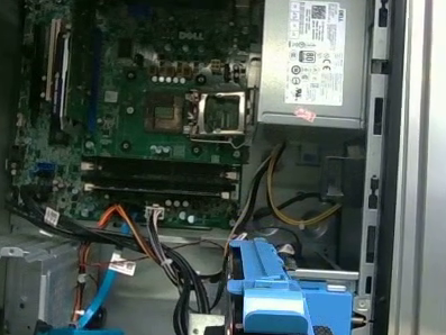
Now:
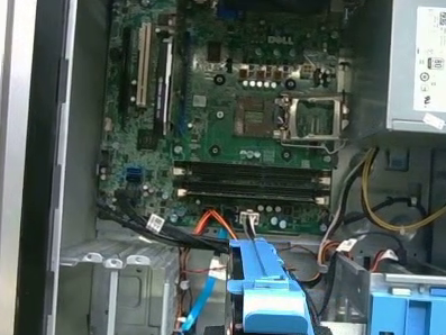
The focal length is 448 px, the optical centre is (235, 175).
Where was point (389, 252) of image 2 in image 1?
[286, 246]
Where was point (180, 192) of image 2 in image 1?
[87, 187]
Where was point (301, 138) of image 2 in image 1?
[209, 133]
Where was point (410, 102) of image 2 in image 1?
[281, 95]
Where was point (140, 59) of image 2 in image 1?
[50, 54]
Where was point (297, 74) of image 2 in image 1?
[208, 70]
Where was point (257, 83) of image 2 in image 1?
[167, 79]
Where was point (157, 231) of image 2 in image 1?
[54, 224]
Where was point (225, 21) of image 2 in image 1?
[136, 18]
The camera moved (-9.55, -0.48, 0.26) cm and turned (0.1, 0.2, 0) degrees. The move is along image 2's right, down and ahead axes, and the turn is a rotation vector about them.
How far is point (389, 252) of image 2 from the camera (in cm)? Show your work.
Match in image 1: (286, 246)
Lens distortion: small
Without the rotation = (286, 246) rotated by (-0.1, -0.2, 0) degrees = (284, 247)
Parallax in x = 284 − 389 = -105 px
Pixels from centre = 284 − 235 = 49 px
Depth = (focal length × move right − pixels from centre × move ahead) ÷ parallax = (448 × (-9.55) − 49 × 0.26) ÷ (-105) = (-4278.4 − 12.74) ÷ (-105) = -4291.14 ÷ (-105) = 40.9 cm
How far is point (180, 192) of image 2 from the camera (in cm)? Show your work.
Match in image 1: (87, 187)
Lens distortion: small
Without the rotation = (87, 187) rotated by (-0.1, -0.2, 0) degrees = (85, 188)
Parallax in x = 85 − 180 = -95 px
Pixels from centre = 85 − 235 = -150 px
Depth = (focal length × move right − pixels from centre × move ahead) ÷ parallax = (448 × (-9.55) − (-150) × 0.26) ÷ (-95) = (-4278.4 − (-39)) ÷ (-95) = -4239.4 ÷ (-95) = 44.6 cm
